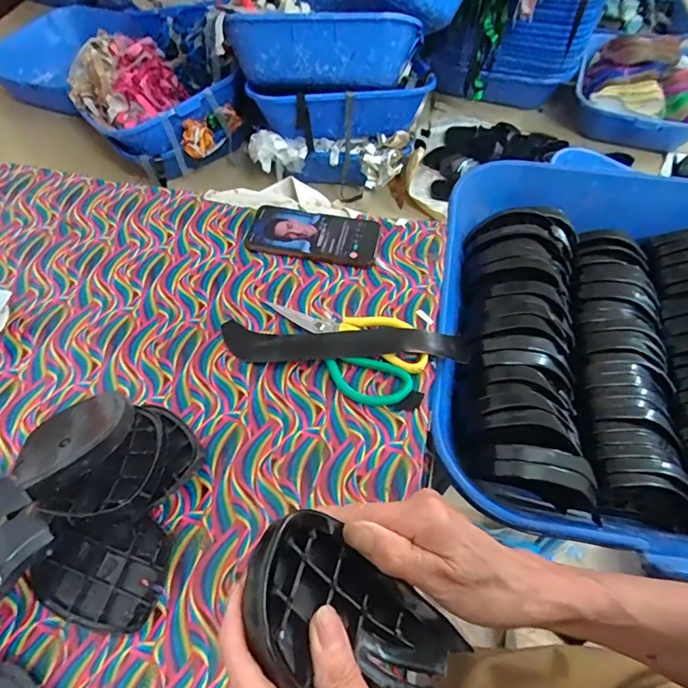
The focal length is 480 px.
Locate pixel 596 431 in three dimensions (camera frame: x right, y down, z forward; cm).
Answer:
(32.6, 11.3, 62.1)

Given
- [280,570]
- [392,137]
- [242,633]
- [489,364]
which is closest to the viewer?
[242,633]

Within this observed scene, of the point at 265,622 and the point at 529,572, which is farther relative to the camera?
the point at 529,572

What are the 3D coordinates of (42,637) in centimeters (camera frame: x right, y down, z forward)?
(-23.7, 23.0, 37.9)

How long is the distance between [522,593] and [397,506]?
0.086 metres

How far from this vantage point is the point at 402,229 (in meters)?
0.633

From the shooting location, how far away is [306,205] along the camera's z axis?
0.740 meters

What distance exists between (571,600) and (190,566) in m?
0.289

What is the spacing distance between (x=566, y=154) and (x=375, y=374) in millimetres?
1054

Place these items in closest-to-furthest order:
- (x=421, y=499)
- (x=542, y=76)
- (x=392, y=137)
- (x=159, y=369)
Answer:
(x=421, y=499) → (x=159, y=369) → (x=392, y=137) → (x=542, y=76)

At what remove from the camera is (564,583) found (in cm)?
29.9

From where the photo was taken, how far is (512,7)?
1814 millimetres

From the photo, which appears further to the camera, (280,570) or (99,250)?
(99,250)

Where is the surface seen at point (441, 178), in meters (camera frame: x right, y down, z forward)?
(0.374, -0.632, 1.843)

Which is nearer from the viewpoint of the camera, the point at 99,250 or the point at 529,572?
the point at 529,572

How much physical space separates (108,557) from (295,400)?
209 mm

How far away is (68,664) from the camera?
1.208 feet

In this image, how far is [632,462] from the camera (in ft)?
1.929

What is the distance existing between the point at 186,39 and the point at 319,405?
6.395 feet

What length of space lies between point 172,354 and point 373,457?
0.243 metres

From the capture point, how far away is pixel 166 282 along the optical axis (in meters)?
0.582

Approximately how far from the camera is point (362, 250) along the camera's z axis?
0.604 m

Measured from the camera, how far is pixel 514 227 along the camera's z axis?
0.682 m
